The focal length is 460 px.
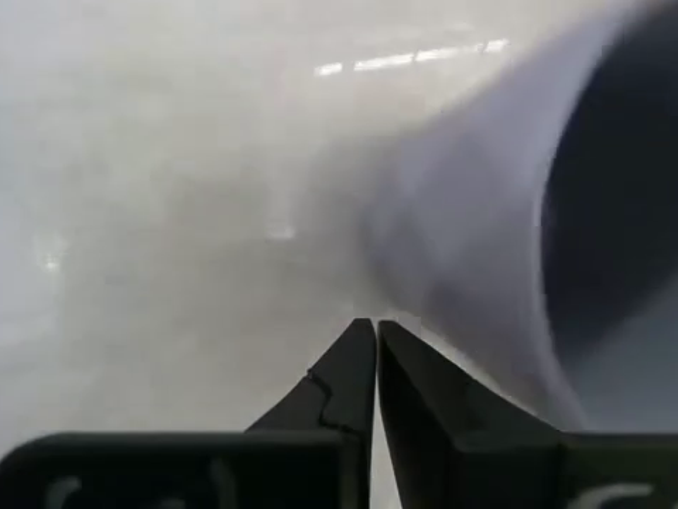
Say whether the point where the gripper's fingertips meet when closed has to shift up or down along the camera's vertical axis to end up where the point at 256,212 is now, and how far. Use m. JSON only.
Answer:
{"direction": "up", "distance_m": 0.034}

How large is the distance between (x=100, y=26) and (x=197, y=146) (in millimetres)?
44

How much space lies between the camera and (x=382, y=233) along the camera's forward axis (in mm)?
170

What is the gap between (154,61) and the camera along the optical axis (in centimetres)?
14.2

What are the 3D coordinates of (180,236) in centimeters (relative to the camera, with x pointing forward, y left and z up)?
(15.1, 5.3, 0.6)

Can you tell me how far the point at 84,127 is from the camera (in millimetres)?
139

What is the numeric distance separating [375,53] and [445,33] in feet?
0.092

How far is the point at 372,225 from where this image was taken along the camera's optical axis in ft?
0.552

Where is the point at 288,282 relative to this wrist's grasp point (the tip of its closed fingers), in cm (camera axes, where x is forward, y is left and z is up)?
(5.4, 2.7, 1.0)

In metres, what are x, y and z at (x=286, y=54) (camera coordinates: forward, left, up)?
(0.151, 0.018, 0.066)

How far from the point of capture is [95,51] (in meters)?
0.137

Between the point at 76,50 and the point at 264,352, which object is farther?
the point at 264,352

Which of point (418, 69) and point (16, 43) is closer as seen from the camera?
point (16, 43)

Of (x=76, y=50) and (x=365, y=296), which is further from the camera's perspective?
(x=365, y=296)

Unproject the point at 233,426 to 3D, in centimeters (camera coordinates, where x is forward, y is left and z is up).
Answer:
(16.7, 3.9, -6.3)

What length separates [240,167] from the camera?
0.502ft

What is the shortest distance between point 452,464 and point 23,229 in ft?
0.469

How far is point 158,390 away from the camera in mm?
157

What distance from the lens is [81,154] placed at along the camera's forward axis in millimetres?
140

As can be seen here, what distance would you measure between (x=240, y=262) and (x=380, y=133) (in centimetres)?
6.7

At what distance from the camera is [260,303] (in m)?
0.162

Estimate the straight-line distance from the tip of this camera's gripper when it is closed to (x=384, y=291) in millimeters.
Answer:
65

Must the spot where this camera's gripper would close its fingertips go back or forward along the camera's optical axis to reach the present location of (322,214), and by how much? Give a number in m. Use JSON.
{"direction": "forward", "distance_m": 0.053}

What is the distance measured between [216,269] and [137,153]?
45mm

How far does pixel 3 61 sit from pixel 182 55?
0.050 m
